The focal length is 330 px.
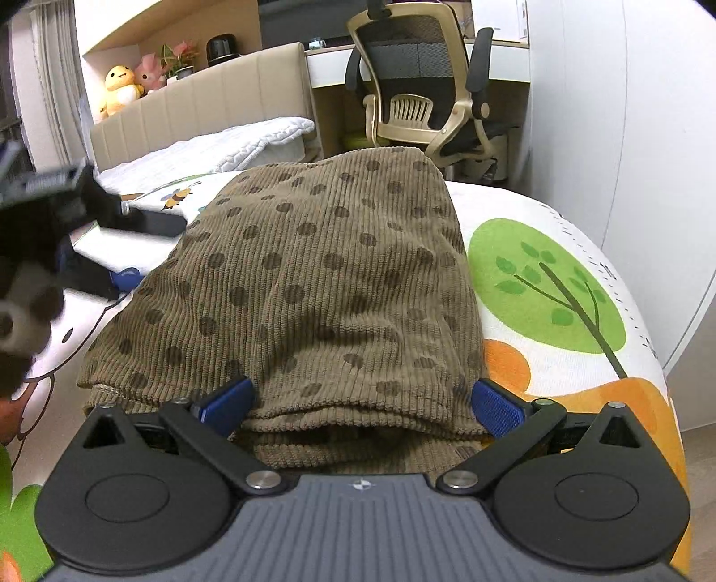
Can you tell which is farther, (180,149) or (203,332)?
(180,149)

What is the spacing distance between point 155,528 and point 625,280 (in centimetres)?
84.5

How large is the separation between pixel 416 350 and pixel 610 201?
81.0cm

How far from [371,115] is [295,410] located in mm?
1290

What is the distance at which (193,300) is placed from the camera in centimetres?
14.1

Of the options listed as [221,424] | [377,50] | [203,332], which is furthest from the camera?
[377,50]

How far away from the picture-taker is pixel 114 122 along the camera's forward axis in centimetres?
133.4

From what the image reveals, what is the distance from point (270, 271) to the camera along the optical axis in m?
0.147

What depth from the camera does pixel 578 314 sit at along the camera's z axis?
0.212 meters

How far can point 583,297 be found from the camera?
0.753ft

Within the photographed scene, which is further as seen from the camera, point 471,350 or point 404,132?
point 404,132

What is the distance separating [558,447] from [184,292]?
16.0 cm

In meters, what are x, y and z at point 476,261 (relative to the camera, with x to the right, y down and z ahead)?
(0.089, -0.030, 0.252)

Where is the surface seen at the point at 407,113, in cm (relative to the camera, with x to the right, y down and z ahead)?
(15.8, -66.5, 105.1)

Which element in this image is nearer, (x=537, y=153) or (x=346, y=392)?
(x=346, y=392)

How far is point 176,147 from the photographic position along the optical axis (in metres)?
1.231

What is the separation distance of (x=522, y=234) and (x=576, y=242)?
8.5cm

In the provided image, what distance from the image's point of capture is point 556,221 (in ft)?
1.089

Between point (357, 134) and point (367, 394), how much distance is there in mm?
1635

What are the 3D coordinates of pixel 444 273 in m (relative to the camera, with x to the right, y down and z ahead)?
(0.041, -0.014, 0.166)

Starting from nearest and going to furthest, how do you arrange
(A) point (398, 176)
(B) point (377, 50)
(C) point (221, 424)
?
1. (C) point (221, 424)
2. (A) point (398, 176)
3. (B) point (377, 50)

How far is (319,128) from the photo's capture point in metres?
1.337

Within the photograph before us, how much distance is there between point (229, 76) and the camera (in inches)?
45.10
